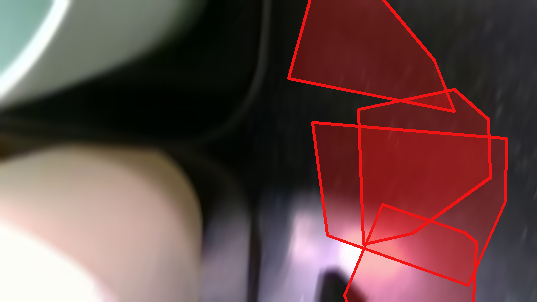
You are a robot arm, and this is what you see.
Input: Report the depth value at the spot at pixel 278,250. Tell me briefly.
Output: The spot at pixel 278,250 sits 14.8 centimeters from the camera.
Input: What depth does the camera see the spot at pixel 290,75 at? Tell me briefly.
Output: From the viewpoint of this photo, the spot at pixel 290,75 is 13.3 centimeters away.
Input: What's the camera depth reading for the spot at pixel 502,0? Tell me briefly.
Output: Relative to the camera, the spot at pixel 502,0 sits at a depth of 12.2 centimeters.
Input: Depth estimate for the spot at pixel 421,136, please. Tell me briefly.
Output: The spot at pixel 421,136 sits 13.4 centimeters from the camera.
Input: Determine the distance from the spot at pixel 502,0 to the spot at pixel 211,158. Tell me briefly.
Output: distance from the spot at pixel 502,0 to the spot at pixel 211,158 is roughly 9.6 centimeters
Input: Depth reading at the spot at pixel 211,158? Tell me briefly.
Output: Seen from the camera, the spot at pixel 211,158 lies at a depth of 14.2 centimeters.
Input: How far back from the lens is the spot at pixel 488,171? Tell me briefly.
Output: Relative to the camera, the spot at pixel 488,171 sits at a depth of 13.4 centimeters.
